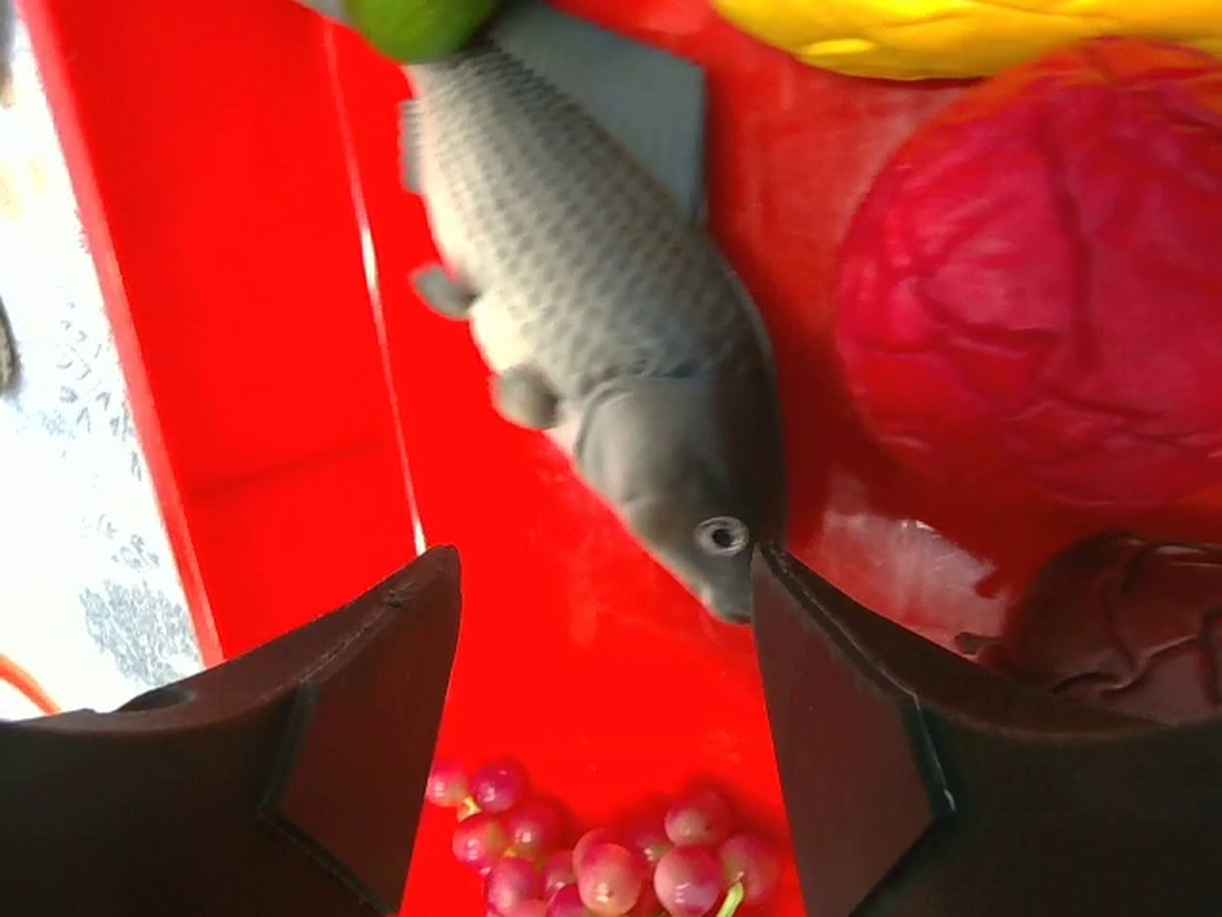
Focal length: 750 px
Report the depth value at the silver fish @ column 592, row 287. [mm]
154 mm
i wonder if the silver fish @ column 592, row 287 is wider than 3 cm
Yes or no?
yes
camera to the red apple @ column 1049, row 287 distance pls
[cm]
8.7 cm
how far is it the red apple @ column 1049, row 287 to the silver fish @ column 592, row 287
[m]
0.088 m
